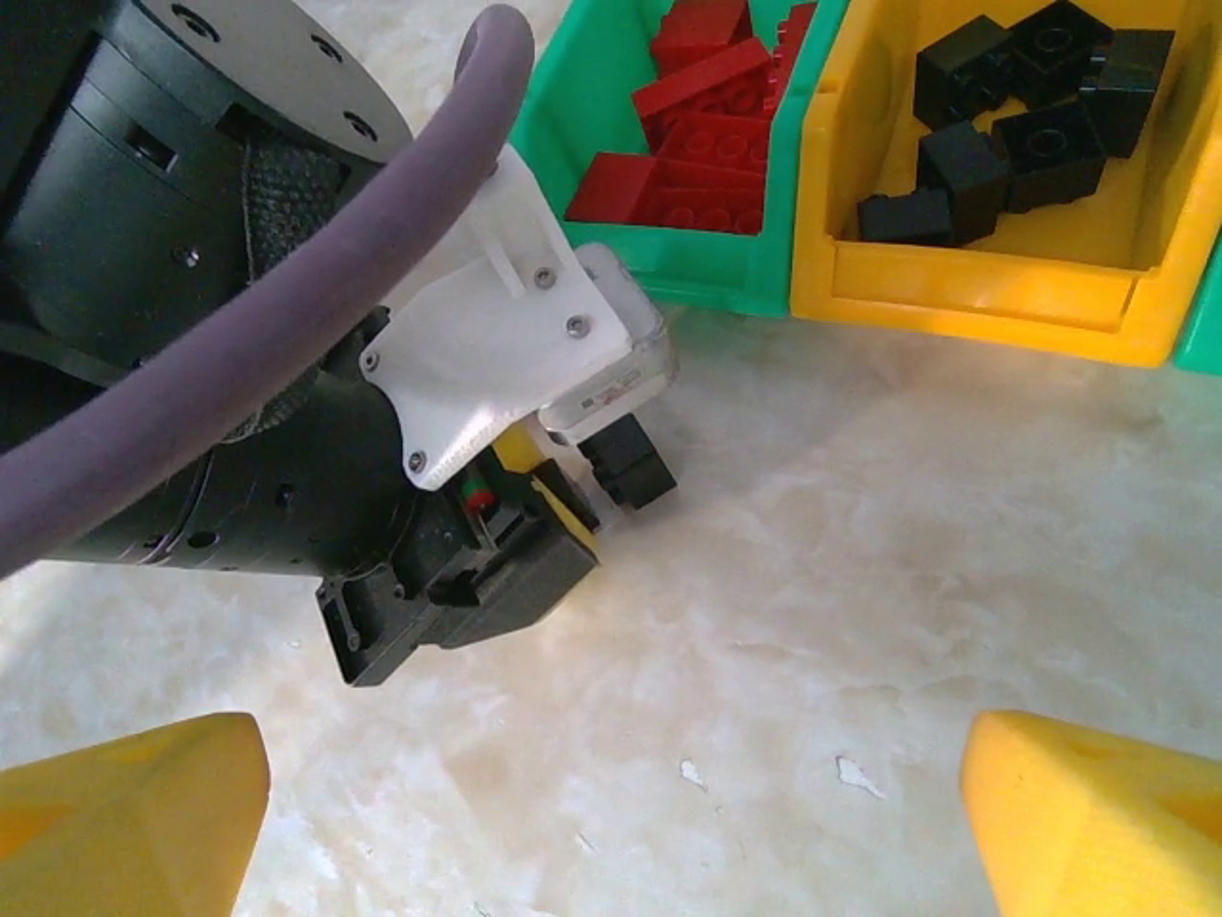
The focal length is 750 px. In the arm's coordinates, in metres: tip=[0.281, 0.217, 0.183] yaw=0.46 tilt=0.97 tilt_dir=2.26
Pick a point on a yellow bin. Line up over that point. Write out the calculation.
Yellow bin: pixel (993, 287)
Where the gripper would land: (787, 813)
Offset right in the picture ≈ 0.090 m
Offset up in the picture ≈ 0.153 m
Picture right, in the arm's axes = (cos(yaw), sin(yaw)) = (cos(0.46), sin(0.46)) = (0.896, 0.444)
Picture up, in the arm's axes = (-sin(yaw), cos(yaw)) = (-0.444, 0.896)
Move = offset right × picture right + offset up × picture up = 0.090 × (0.896, 0.444) + 0.153 × (-0.444, 0.896) = (0.013, 0.177) m
New position = tip + move = (0.281, 0.217) + (0.013, 0.177) = (0.294, 0.394) m
Length of the move = √(0.013² + 0.177²) = 0.177 m
Lined up already (within 0.02 m)? 0.177 ≥ 0.02, so no
